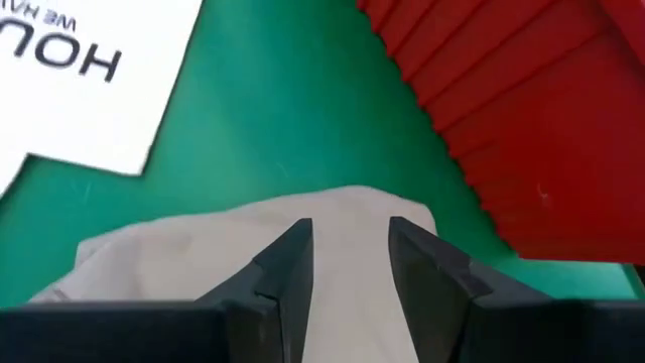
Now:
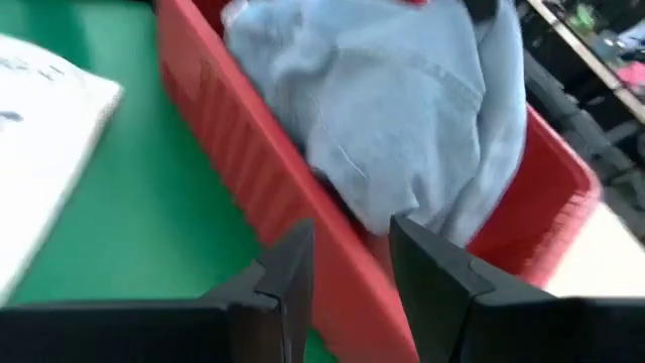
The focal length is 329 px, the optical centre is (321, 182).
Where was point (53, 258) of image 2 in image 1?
[202, 101]
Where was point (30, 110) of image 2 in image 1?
out of view
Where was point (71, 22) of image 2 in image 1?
out of view
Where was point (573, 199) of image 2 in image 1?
out of view
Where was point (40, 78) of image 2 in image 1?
out of view
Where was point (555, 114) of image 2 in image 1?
out of view
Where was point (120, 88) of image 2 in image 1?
out of view
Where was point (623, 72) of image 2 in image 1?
out of view
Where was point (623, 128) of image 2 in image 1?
out of view
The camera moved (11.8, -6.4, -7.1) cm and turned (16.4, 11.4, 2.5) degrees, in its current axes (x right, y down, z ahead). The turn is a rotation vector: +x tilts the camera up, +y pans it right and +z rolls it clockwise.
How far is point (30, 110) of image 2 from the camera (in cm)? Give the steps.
Same point in image 1: out of view, so can't triangulate
Depth by eye ~ 39.1 cm
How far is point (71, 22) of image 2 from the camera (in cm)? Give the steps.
Same point in image 1: out of view, so can't triangulate
Depth by eye ~ 49.4 cm
